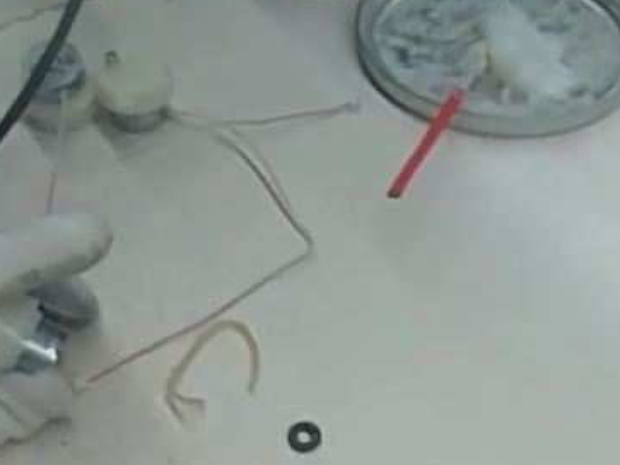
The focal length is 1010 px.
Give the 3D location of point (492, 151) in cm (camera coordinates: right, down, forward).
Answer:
(7.5, -3.3, 41.1)

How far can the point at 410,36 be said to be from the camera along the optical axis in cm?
46.9

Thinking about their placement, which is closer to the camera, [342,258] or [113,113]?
[342,258]

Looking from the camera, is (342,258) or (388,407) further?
(342,258)

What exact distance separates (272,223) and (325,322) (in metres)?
0.049

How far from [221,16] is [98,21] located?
58 mm

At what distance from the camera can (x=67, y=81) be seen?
0.403 metres

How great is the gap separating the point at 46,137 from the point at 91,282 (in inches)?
3.70

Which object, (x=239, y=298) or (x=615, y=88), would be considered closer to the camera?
(x=239, y=298)

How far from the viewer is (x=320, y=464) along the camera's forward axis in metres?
0.316

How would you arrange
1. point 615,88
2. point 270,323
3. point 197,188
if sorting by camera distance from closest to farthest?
point 270,323 < point 197,188 < point 615,88

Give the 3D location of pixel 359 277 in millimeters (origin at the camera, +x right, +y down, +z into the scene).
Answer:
(18, 16, 363)

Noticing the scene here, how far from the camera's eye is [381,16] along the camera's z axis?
0.470m

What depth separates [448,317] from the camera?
1.145 feet

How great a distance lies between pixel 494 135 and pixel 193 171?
0.410 feet

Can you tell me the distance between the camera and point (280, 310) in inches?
14.12

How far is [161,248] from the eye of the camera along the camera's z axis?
370 millimetres

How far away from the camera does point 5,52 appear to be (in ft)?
1.386

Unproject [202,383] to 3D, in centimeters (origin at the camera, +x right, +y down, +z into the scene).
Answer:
(-3.5, 4.9, 33.3)

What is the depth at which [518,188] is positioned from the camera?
1.294 feet

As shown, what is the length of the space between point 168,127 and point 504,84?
0.146m

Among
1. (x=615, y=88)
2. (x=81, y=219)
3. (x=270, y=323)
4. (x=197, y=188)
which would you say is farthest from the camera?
(x=615, y=88)

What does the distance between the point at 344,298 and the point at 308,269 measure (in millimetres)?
21
